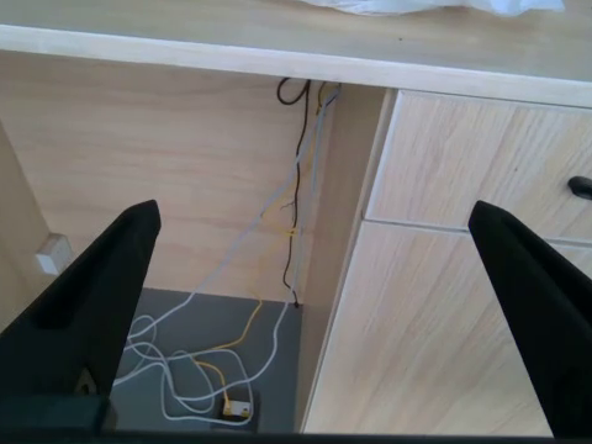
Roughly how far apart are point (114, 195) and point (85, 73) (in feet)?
1.06

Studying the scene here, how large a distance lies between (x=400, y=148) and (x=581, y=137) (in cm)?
14.3

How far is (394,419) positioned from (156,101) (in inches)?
31.22

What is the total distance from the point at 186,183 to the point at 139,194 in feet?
0.45

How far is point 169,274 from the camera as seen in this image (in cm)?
125.1

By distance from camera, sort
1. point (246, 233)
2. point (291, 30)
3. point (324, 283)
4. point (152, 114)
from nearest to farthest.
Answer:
1. point (291, 30)
2. point (324, 283)
3. point (152, 114)
4. point (246, 233)

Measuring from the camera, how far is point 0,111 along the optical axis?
91.2cm

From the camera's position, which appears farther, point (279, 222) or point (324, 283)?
point (279, 222)

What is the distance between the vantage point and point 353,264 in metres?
0.45

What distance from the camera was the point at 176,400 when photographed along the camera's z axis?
1073 millimetres

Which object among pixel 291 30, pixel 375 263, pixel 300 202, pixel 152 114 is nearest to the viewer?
pixel 291 30

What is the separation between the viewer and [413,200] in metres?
0.39

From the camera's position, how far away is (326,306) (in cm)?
58.2

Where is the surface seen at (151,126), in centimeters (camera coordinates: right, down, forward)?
(-33.3, -21.9, 91.8)

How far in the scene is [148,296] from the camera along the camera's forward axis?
4.173 feet

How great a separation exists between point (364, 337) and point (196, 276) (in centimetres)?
81.0

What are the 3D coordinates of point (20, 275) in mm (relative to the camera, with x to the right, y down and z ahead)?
(-731, 142, 1046)

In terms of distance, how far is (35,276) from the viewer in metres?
1.10

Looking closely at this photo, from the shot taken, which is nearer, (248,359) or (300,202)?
(300,202)

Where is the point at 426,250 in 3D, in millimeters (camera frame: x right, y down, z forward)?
(137, 31, 429)

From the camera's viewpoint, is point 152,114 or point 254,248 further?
point 254,248

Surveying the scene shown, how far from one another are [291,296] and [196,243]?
34.4 cm

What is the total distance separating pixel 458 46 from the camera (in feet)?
1.08
